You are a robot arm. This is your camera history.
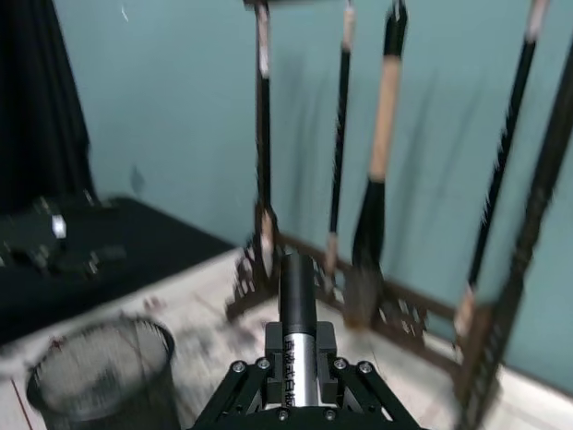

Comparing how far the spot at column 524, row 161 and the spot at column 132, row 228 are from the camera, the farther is the spot at column 132, row 228.
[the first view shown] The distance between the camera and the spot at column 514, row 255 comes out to 23.3 cm.
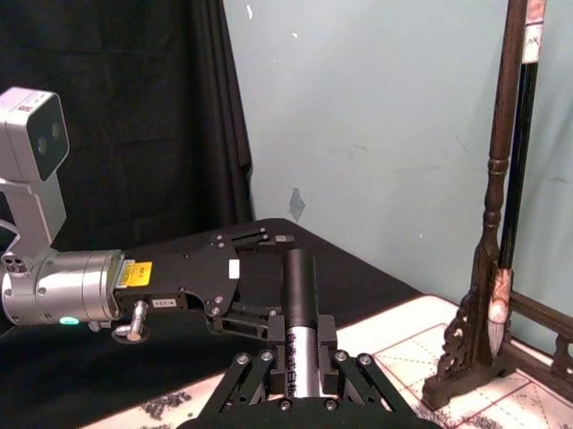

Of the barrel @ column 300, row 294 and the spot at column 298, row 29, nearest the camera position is the barrel @ column 300, row 294.
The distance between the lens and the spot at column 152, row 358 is 38.5 cm.
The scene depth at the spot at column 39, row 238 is 22.3 cm.
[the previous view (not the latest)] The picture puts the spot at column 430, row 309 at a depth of 28.5 cm.
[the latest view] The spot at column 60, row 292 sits 25.2 cm from the camera.
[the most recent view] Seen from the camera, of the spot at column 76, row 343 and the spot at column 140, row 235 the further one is the spot at column 140, row 235.
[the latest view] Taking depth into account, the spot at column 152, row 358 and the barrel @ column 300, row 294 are 29.4 cm apart.
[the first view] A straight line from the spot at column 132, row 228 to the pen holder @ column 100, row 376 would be 37.8 cm long.
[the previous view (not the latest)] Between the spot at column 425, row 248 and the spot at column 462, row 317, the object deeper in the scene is the spot at column 425, row 248.
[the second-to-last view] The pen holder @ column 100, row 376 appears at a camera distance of 31.4 cm.
